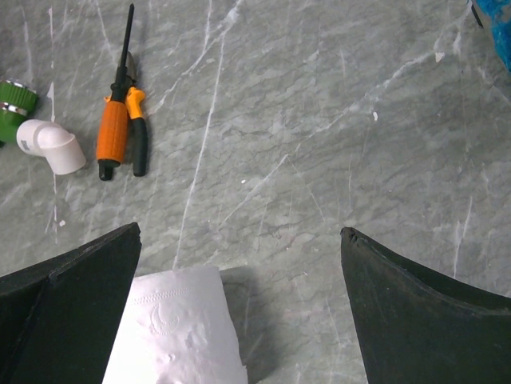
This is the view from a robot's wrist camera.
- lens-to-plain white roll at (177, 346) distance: 207 mm
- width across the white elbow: 33 mm
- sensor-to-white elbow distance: 338 mm
